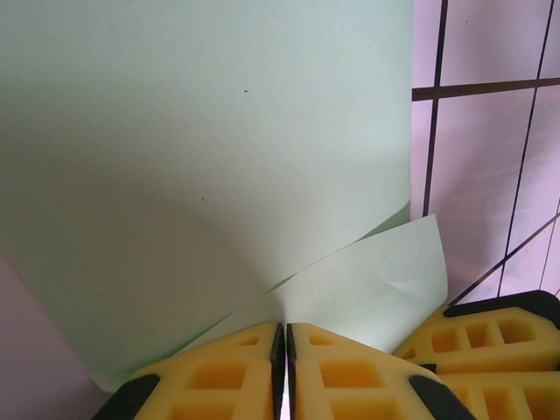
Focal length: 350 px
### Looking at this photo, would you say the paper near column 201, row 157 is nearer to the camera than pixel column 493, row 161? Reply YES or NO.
YES.

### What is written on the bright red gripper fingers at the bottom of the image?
The gripper fingers are yellow-orange, not red, with no visible writing.

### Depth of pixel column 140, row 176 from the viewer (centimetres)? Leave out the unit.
6.2

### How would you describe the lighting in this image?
Rather dim, with soft shadows

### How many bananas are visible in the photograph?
There are no bananas visible in the photograph.

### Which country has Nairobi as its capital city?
Kenya

